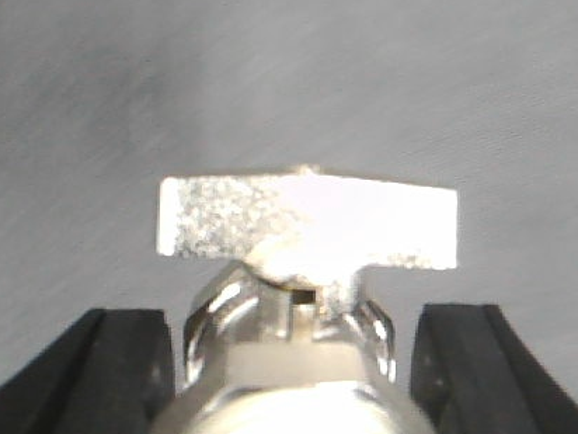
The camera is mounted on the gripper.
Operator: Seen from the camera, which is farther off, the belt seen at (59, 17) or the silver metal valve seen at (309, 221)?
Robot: the belt
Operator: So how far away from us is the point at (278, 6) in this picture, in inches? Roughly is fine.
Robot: 10 inches
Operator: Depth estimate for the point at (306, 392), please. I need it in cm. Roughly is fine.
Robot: 9 centimeters
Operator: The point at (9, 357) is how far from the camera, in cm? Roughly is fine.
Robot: 25 centimeters
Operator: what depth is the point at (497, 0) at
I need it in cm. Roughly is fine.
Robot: 27 centimeters
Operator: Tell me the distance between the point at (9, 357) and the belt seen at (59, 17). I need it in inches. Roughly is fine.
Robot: 5 inches
